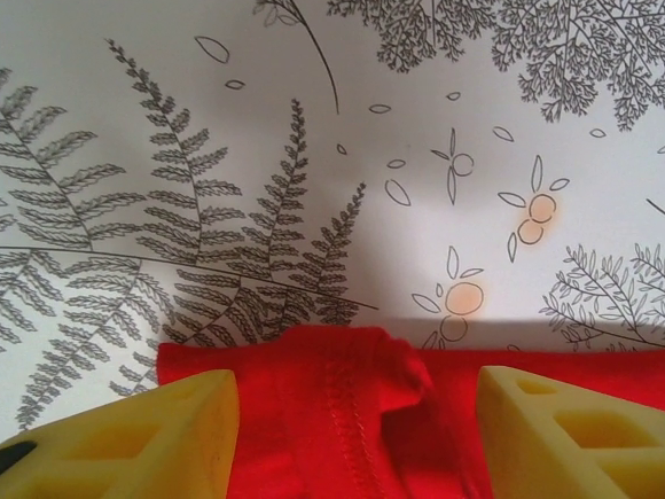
Question: End effector frame, image vertical: up or down toward the red cloth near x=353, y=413?
Answer: down

